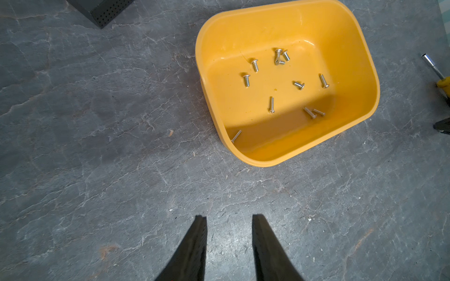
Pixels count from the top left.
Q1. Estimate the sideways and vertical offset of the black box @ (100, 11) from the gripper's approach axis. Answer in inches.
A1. left 5.7 inches, up 5.0 inches

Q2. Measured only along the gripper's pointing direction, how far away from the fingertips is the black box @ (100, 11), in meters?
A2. 0.159 meters

